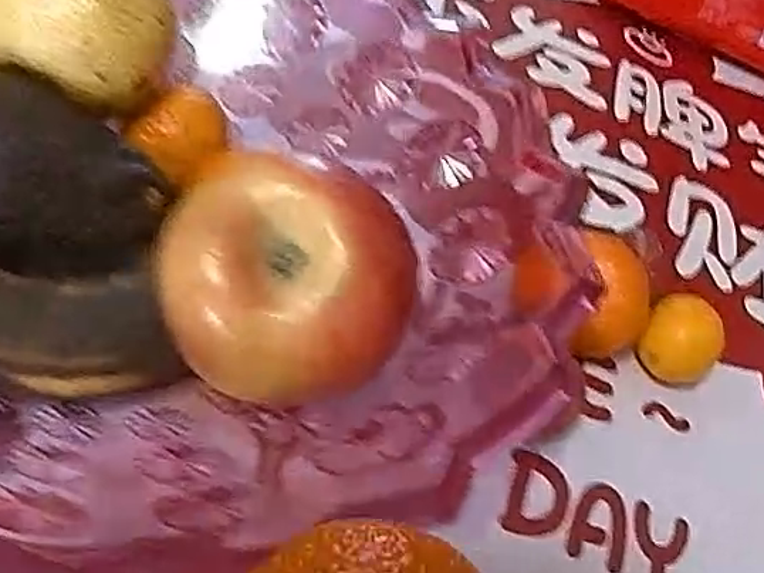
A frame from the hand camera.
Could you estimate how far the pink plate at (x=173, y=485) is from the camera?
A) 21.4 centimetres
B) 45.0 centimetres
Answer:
A
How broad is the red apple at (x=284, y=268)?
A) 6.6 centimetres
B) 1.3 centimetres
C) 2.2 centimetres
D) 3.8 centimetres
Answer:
A
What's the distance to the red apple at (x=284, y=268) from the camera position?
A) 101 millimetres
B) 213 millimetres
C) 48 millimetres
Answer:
B
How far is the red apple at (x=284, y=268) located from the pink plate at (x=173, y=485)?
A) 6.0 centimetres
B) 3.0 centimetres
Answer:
A
